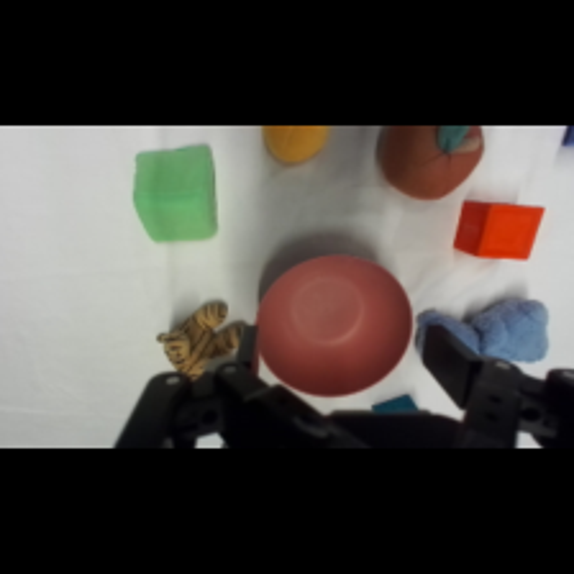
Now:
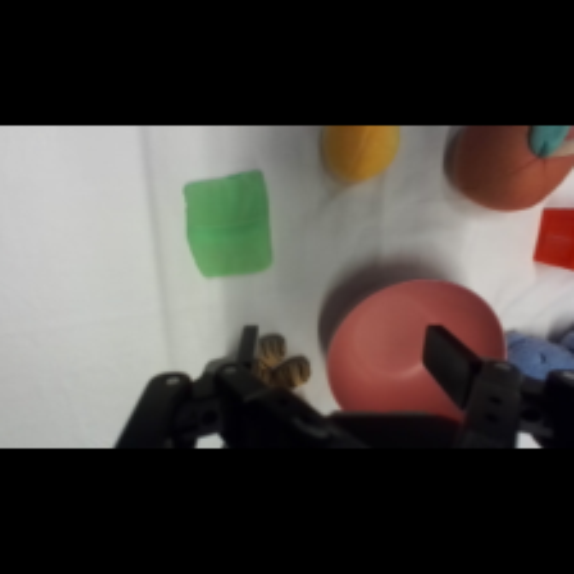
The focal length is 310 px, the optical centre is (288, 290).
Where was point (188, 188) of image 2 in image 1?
[139, 157]
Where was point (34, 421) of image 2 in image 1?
out of view
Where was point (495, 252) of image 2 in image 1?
[419, 238]
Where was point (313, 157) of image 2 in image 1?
[256, 137]
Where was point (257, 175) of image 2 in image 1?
[204, 150]
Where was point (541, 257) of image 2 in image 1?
[459, 245]
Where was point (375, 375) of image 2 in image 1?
[308, 342]
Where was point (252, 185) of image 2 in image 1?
[198, 159]
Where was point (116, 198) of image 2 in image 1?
[72, 161]
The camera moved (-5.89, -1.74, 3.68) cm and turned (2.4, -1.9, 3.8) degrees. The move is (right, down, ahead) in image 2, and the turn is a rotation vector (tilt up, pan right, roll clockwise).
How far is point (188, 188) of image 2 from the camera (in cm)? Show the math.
In image 1: (139, 157)
Lens distortion: small
Corrected for the turn = (139, 157) rotated by (-2.4, 1.9, -3.8) degrees = (146, 183)
Parallax in x = 146 − 188 = -42 px
Pixels from centre = 146 − 288 = -142 px
Depth = (focal length × move right − pixels from centre × move ahead) ÷ parallax = (310 × (-5.89) − (-142) × 3.68) ÷ (-42) = (-1825.9 − (-522.56)) ÷ (-42) = -1303.34 ÷ (-42) = 31.0 cm
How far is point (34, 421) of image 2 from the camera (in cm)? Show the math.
In image 1: out of view, so can't triangulate
Depth by eye ≈ 38.8 cm
